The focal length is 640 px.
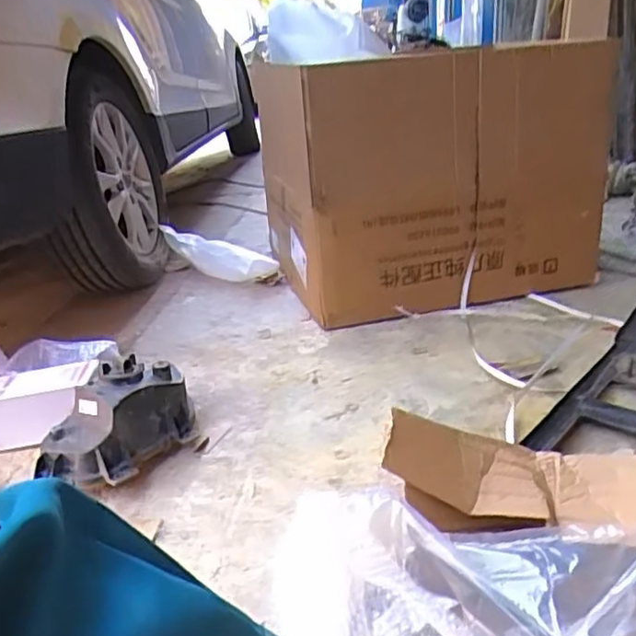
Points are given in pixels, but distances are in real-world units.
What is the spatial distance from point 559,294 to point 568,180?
1.009ft

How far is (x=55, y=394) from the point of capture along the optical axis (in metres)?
1.094

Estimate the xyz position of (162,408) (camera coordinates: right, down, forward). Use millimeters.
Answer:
(-261, 151, 1072)

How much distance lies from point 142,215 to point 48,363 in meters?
0.814

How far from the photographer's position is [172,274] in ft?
6.471

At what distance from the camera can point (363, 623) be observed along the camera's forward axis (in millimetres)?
449

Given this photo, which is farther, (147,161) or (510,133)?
(147,161)

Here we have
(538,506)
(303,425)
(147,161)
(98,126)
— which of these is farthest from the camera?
(147,161)

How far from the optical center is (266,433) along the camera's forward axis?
1.129 metres

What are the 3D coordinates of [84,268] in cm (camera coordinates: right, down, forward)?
(-62.4, -13.3, 170.5)

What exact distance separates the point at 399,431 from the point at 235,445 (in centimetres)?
56.0

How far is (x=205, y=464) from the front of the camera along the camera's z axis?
1.055 meters

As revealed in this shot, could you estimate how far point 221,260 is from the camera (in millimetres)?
1820

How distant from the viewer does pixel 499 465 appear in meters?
0.636

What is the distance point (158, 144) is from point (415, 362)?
1430mm

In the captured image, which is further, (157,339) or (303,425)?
(157,339)

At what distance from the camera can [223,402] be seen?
4.032 ft

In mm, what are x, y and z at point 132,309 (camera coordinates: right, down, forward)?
(-531, -24, 1833)

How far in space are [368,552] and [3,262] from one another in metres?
2.039

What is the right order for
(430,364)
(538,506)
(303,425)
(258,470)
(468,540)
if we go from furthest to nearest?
(430,364)
(303,425)
(258,470)
(538,506)
(468,540)

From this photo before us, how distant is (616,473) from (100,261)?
1436 millimetres

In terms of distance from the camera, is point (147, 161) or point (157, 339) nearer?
point (157, 339)

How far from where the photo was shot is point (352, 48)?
4.584 ft
